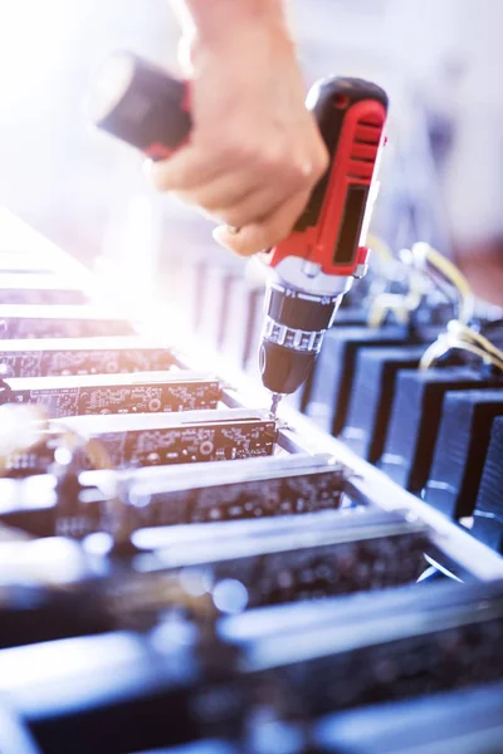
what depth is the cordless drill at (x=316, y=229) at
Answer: I'd say 28.3 inches.
